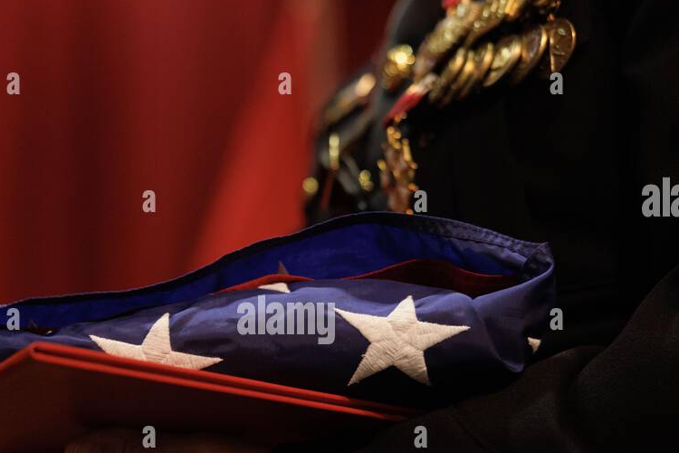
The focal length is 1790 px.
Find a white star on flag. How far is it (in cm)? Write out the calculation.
Position in the image: (397, 340)
Edges: (337, 313), (468, 330)
Apparent span = √((468 − 337)² + (330 − 313)²) = 132 px
Physical span ≈ 6.8 cm
Depth = focal length × physical span / apparent span = 1790 × 6.8 / 132 = 92.2 cm
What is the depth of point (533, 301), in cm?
95.0
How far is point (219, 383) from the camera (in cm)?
90.1
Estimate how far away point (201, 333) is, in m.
0.93
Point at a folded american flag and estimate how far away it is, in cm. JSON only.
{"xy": [307, 310], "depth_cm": 92.9}
